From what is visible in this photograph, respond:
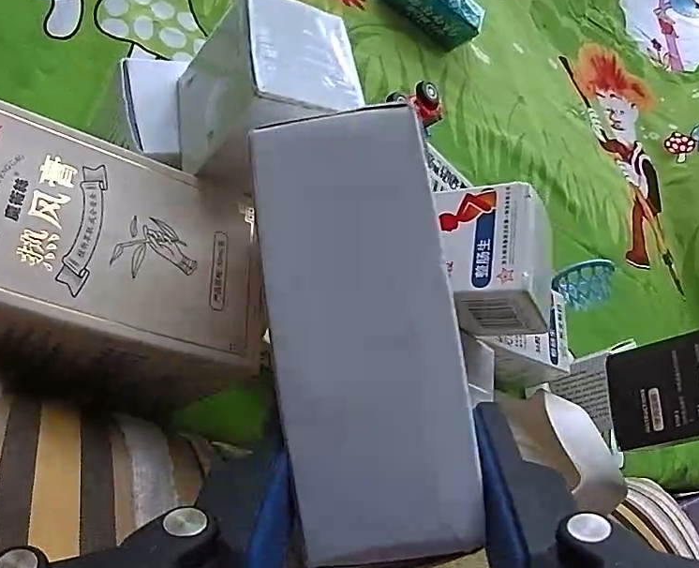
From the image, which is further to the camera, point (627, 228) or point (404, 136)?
point (627, 228)

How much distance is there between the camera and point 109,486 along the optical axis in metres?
0.112

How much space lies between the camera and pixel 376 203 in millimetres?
106

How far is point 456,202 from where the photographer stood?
195 millimetres

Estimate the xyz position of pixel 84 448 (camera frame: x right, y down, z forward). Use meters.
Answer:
(-0.060, 0.038, 0.118)

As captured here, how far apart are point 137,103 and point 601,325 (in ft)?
1.027

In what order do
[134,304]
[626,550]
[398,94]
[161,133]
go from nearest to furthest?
1. [626,550]
2. [134,304]
3. [161,133]
4. [398,94]

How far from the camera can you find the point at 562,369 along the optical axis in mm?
244

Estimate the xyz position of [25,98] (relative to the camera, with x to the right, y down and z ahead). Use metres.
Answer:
(-0.115, -0.064, 0.174)

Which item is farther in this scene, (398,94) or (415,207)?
(398,94)

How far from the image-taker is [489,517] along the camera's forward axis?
9.1cm

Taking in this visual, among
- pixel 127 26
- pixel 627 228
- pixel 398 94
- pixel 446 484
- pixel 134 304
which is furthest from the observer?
pixel 627 228

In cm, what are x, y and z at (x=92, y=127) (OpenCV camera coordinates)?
(-9.0, -5.4, 18.2)

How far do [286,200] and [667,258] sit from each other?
18.86 inches

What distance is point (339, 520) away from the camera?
0.095m

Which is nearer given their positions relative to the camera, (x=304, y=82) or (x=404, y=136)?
(x=404, y=136)

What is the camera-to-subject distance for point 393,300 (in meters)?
0.102

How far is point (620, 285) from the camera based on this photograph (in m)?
0.393

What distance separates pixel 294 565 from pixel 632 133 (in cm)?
54.4

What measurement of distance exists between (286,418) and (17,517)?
5.7cm

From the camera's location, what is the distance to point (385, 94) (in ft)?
0.995

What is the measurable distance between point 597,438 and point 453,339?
175 millimetres

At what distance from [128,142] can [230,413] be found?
3.67 inches
